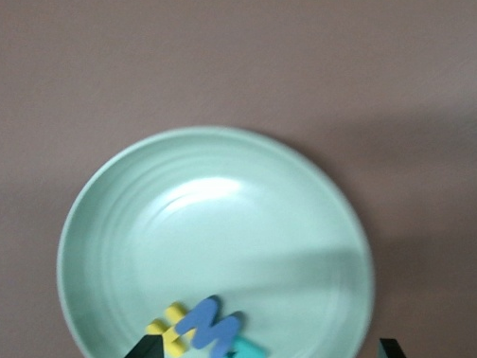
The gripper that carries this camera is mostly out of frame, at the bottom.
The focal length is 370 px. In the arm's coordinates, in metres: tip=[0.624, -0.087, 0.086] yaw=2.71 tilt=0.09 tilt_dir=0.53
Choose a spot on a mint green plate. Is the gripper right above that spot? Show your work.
Mint green plate: at (200, 213)
Going straight down, the gripper lands at: (286, 288)
Gap right in the picture ≈ -0.056 m
Gap up in the picture ≈ 0.052 m
Picture right, in the arm's axes = (cos(yaw), sin(yaw)) = (cos(2.71), sin(2.71)) = (-0.908, 0.418)
Picture up, in the arm's axes = (-sin(yaw), cos(yaw)) = (-0.418, -0.908)
Move = gap right · picture right + gap up · picture up = -0.056 · (-0.908, 0.418) + 0.052 · (-0.418, -0.908) = (0.029, -0.071) m
New position = tip + move = (0.624, -0.087) + (0.029, -0.071) = (0.653, -0.158) m
Distance to move = √(0.029² + (-0.071)²) = 0.077 m
Lined up (within 0.02 m)? 0.077 ≥ 0.02, so no
